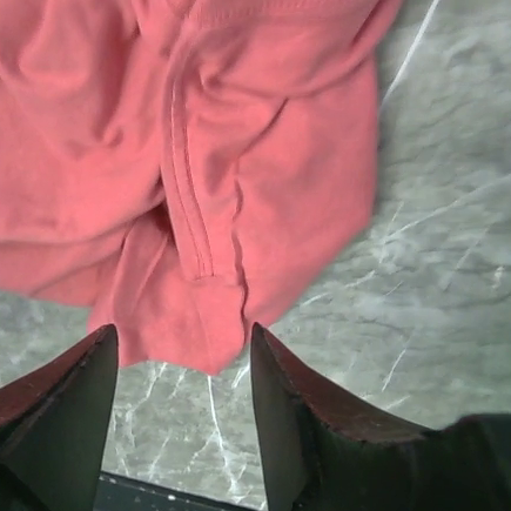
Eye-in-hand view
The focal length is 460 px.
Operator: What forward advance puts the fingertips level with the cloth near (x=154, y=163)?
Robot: 0.11 meters
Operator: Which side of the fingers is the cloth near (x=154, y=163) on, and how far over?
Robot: left by 0.02 meters
